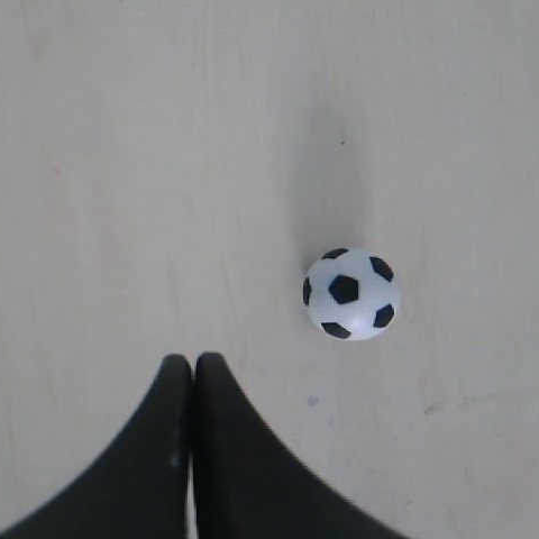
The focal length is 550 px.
The ball at <353, 293> appears at a camera distance of 19.7cm.
The estimated width of the ball at <353, 293> is 3.4cm.
